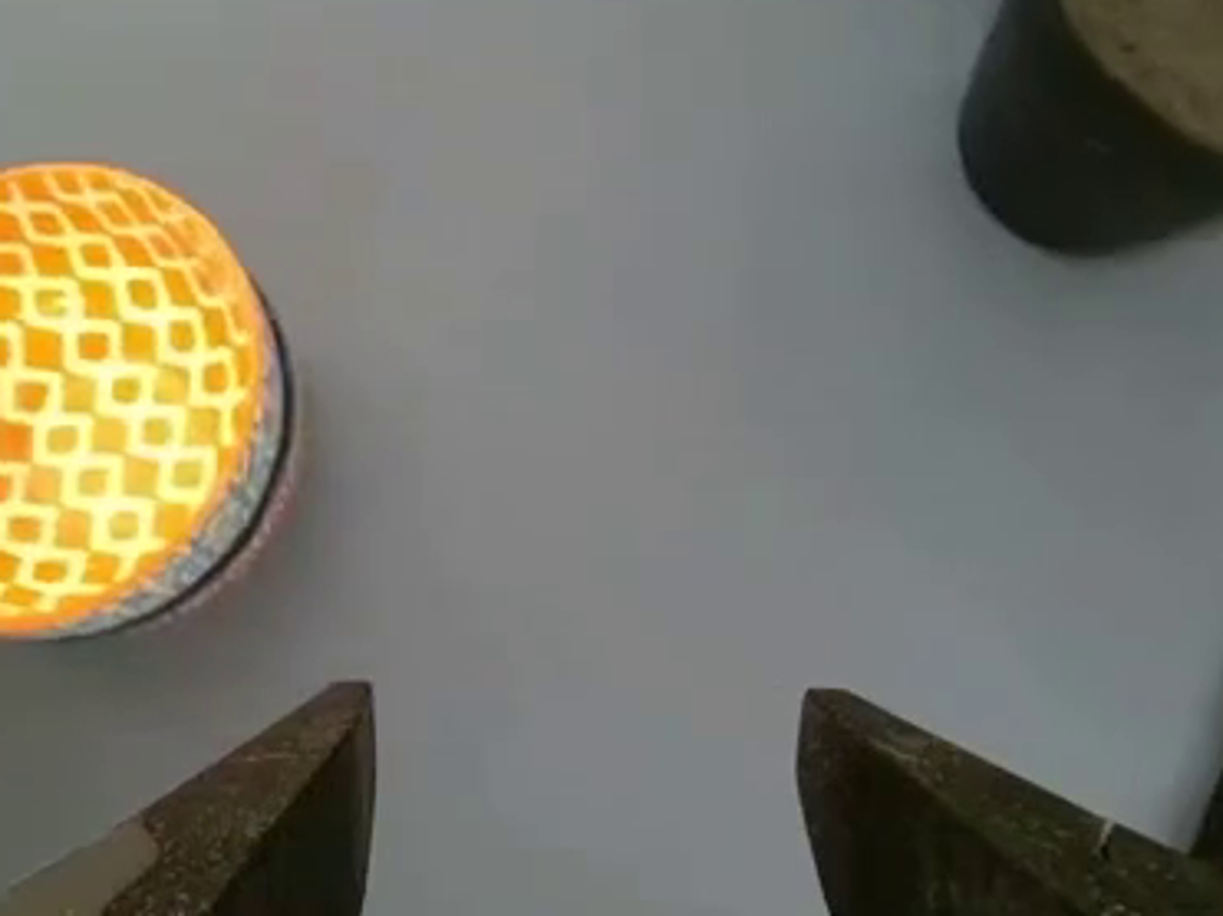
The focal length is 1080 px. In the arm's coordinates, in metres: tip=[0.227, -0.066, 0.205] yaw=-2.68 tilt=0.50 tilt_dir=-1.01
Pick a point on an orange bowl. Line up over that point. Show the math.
Orange bowl: at (74, 294)
Going straight down, the gripper lands at: (570, 713)
Error right in the image ≈ -0.129 m
Error up in the image ≈ 0.107 m
Image right, in the arm's axes = (cos(yaw), sin(yaw)) = (cos(-2.68), sin(-2.68)) = (-0.895, -0.445)
Image up, in the arm's axes = (-sin(yaw), cos(yaw)) = (0.445, -0.895)
Move = error right · image right + error up · image up = -0.129 · (-0.895, -0.445) + 0.107 · (0.445, -0.895) = (0.163, -0.038) m
Goal = tip + move = (0.227, -0.066) + (0.163, -0.038) = (0.390, -0.104) m
Distance to move = √(0.163² + (-0.038)²) = 0.167 m
Already lined up (within 0.02 m)? 0.167 ≥ 0.02, so no
